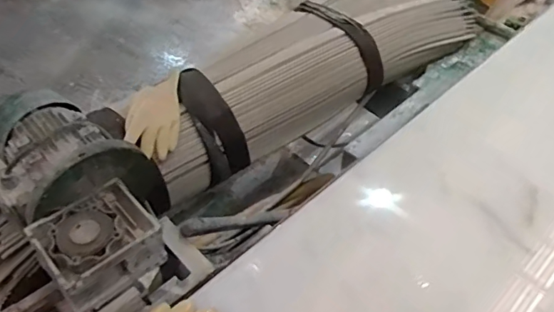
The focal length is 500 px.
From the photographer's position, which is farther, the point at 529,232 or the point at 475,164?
the point at 475,164

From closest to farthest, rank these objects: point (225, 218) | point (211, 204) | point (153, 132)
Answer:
1. point (225, 218)
2. point (153, 132)
3. point (211, 204)

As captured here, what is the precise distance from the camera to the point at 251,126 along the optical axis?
1028mm

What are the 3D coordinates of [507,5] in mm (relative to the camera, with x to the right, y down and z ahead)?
(618, -404, 1321)

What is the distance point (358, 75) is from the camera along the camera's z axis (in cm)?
110.9

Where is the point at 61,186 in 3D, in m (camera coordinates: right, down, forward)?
(-0.299, 0.042, 0.686)

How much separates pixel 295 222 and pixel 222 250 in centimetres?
29.6

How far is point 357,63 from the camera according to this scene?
1.106m

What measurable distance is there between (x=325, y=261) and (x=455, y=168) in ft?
0.977

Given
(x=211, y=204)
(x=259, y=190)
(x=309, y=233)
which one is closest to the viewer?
(x=309, y=233)

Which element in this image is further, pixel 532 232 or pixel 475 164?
pixel 475 164

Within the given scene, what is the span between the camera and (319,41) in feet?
3.649

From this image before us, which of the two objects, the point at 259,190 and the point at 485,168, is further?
the point at 259,190

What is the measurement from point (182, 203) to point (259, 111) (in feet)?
0.854

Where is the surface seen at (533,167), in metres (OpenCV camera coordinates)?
(0.448, 0.020, 0.873)

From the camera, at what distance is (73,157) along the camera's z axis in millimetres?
679

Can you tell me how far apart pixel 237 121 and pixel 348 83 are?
27.1 cm

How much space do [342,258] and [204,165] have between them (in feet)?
1.265

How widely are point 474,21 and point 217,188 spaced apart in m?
0.745

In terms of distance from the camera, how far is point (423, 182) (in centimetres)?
82.7

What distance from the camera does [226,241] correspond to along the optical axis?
1.014 metres

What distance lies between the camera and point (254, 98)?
104.4 cm

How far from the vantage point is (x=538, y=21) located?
1161 mm
